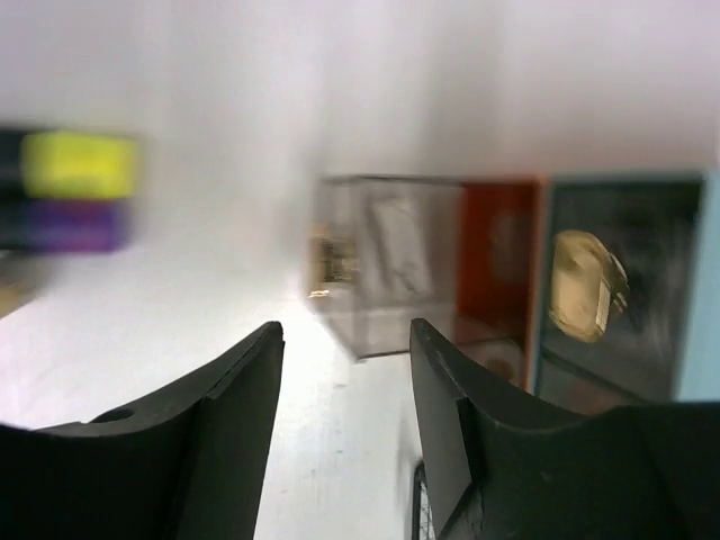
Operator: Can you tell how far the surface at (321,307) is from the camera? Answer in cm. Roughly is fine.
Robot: 25 cm
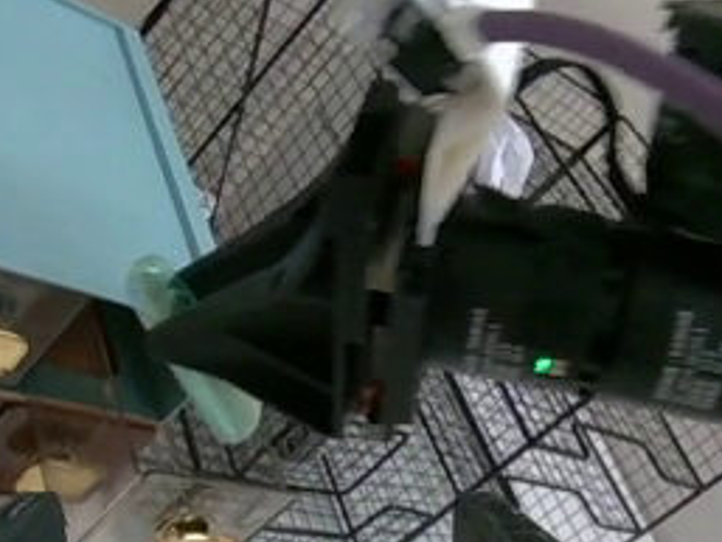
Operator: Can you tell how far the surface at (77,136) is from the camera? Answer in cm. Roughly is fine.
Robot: 52 cm
